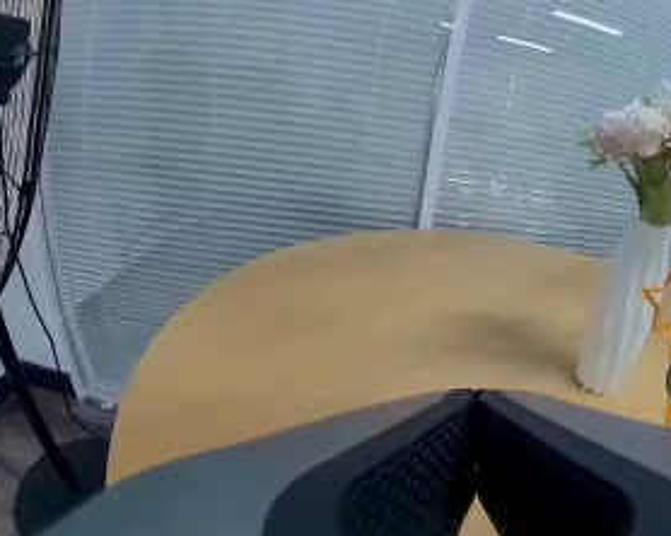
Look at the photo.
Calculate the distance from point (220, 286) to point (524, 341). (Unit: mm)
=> 438 mm
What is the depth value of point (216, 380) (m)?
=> 0.395 m
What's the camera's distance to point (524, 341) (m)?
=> 0.446 m
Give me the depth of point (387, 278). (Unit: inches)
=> 24.4 in
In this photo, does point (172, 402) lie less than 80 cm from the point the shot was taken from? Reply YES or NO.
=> YES
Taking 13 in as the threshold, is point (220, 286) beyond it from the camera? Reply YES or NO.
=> YES
